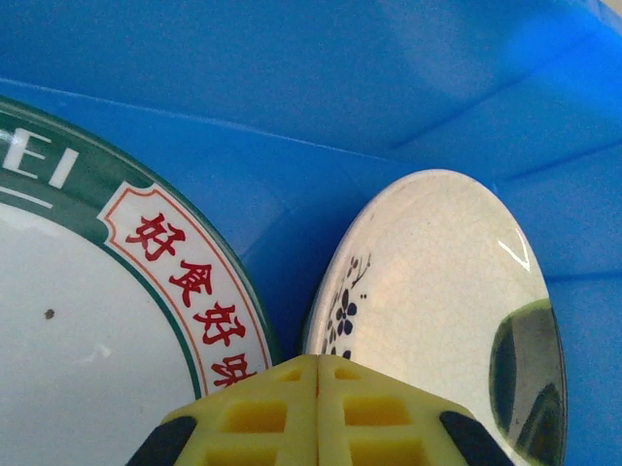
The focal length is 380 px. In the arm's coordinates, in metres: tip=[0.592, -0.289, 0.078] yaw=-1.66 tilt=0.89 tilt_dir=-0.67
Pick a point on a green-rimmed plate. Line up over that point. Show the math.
Green-rimmed plate: pixel (88, 321)
Spot straight below the gripper: (270, 368)
Gap right in the picture ≈ -0.049 m
Gap up in the picture ≈ 0.014 m
Picture right, in the arm's axes = (cos(yaw), sin(yaw)) = (cos(-1.66), sin(-1.66)) = (-0.089, -0.996)
Picture up, in the arm's axes = (-sin(yaw), cos(yaw)) = (0.996, -0.089)
Move = gap right × picture right + gap up × picture up = -0.049 × (-0.089, -0.996) + 0.014 × (0.996, -0.089) = (0.018, 0.048) m
New position = tip + move = (0.592, -0.289) + (0.018, 0.048) = (0.610, -0.241) m
Length of the move = √(0.018² + 0.048²) = 0.051 m
Lined up already (within 0.02 m)? 0.051 ≥ 0.02, so no
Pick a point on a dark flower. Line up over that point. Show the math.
Dark flower: pixel (345, 312)
Spot straight below the gripper: (270, 368)
Gap right in the picture ≈ 0.027 m
Gap up in the picture ≈ 0.017 m
Picture right, in the arm's axes = (cos(yaw), sin(yaw)) = (cos(-1.66), sin(-1.66)) = (-0.089, -0.996)
Picture up, in the arm's axes = (-sin(yaw), cos(yaw)) = (0.996, -0.089)
Move = gap right × picture right + gap up × picture up = 0.027 × (-0.089, -0.996) + 0.017 × (0.996, -0.089) = (0.015, -0.028) m
New position = tip + move = (0.592, -0.289) + (0.015, -0.028) = (0.607, -0.317) m
Length of the move = √(0.015² + (-0.028)²) = 0.032 m
Lined up already (within 0.02 m)? 0.032 ≥ 0.02, so no
